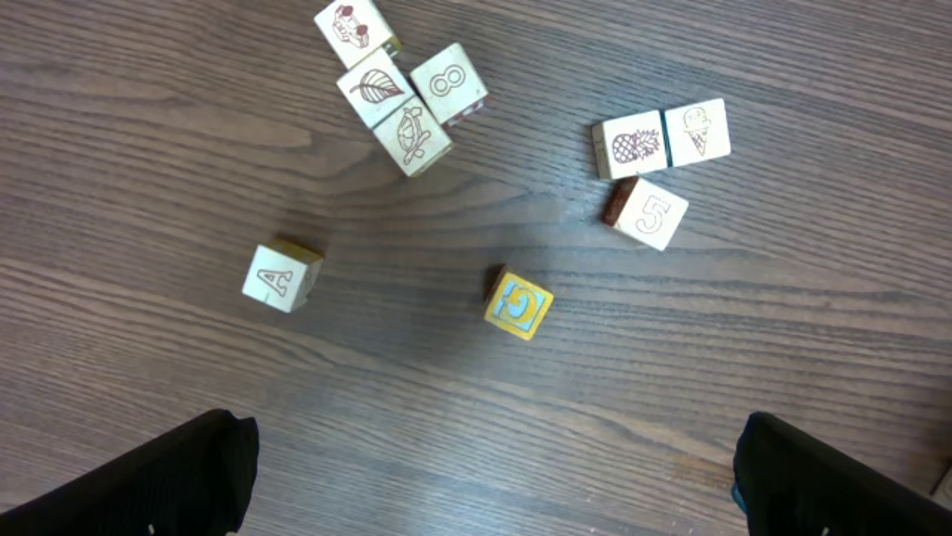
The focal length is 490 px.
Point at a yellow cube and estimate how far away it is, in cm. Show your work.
Position in the image: (521, 300)
Endpoints: (492, 291), (542, 320)
Span in the image = sqrt((542 - 492)**2 + (320 - 291)**2) = 58 px
Real span ~ 3.2 cm
Depth = focal length * real span / span in the image = 490 * 3.2 / 58 = 27.0 cm
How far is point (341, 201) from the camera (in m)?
0.288
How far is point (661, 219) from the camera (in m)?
0.256
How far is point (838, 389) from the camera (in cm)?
30.1
